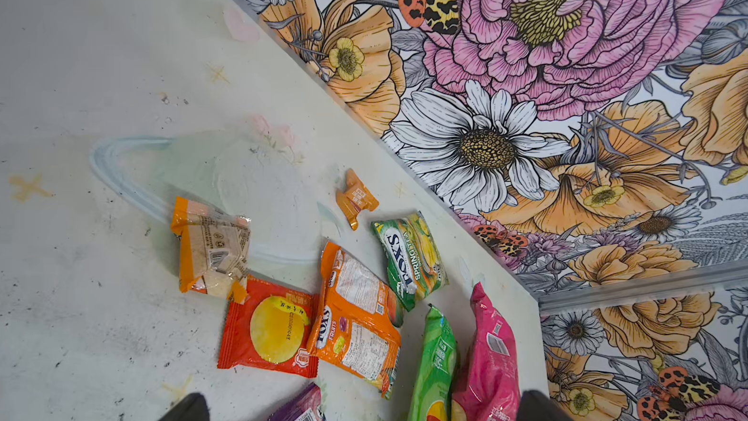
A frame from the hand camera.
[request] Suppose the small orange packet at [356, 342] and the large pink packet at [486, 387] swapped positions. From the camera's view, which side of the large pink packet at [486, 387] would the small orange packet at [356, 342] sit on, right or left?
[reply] right
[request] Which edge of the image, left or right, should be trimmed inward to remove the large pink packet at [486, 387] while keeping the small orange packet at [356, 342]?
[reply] right
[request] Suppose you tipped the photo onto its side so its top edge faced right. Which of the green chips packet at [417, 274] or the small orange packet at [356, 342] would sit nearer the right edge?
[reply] the green chips packet
